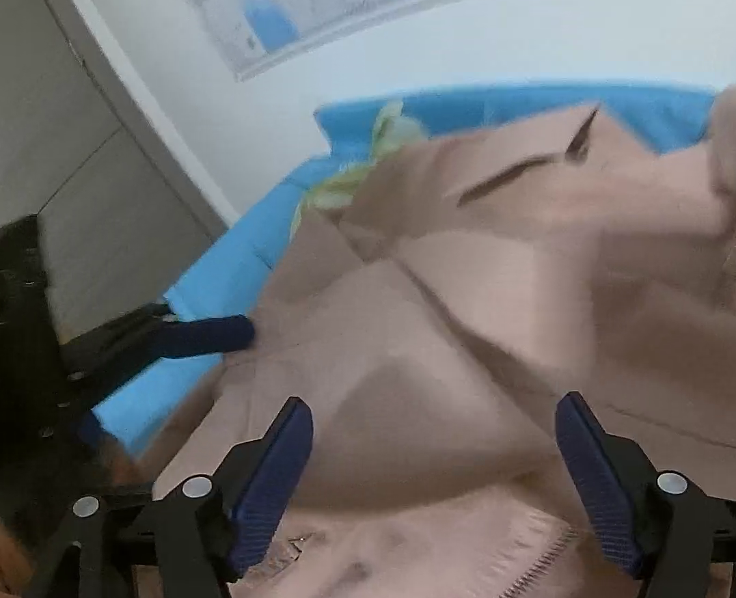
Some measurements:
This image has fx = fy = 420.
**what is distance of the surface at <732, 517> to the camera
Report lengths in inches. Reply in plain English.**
From where the picture was taken, the surface at <732, 517> is about 2.1 inches away.

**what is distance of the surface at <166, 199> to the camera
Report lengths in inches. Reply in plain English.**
From where the picture was taken, the surface at <166, 199> is about 50.9 inches away.

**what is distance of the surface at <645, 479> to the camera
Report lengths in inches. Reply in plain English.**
From where the picture was taken, the surface at <645, 479> is about 2.6 inches away.

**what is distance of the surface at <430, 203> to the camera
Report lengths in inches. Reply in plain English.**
From where the picture was taken, the surface at <430, 203> is about 10.2 inches away.

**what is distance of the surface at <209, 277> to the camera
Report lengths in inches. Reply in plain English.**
From where the picture was taken, the surface at <209, 277> is about 18.5 inches away.

